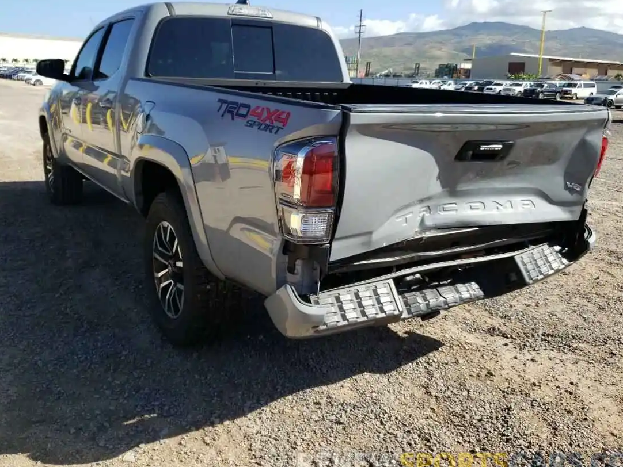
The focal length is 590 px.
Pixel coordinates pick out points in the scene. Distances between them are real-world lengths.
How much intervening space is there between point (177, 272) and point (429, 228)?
1.60m

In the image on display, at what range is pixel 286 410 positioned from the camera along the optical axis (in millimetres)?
3117

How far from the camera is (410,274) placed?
2927 millimetres

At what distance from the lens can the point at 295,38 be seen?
5.04 metres

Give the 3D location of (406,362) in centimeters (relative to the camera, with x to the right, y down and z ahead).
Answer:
(58, 79, 362)

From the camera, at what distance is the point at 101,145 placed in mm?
4847

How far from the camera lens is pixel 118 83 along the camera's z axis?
4.40 metres

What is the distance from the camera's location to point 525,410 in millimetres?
3141

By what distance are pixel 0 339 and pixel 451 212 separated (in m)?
2.89

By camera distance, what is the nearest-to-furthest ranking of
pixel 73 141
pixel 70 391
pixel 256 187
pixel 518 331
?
1. pixel 256 187
2. pixel 70 391
3. pixel 518 331
4. pixel 73 141

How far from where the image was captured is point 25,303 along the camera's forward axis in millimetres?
4246

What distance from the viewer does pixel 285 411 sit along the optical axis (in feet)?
10.2

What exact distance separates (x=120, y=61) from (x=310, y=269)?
2.92 meters

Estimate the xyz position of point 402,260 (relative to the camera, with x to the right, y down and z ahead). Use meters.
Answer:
(0.44, 0.13, 2.86)

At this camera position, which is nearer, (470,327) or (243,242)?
(243,242)

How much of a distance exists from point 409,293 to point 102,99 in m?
3.09

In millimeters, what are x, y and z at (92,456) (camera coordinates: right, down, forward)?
(-1006, 1026, 2717)

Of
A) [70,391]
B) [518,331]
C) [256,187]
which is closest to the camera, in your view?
[256,187]

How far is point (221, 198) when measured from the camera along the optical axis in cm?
295

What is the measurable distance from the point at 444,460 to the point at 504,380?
0.87m

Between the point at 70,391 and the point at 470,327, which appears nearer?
the point at 70,391

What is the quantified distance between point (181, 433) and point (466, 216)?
1.78 metres

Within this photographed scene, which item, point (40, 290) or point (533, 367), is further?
point (40, 290)
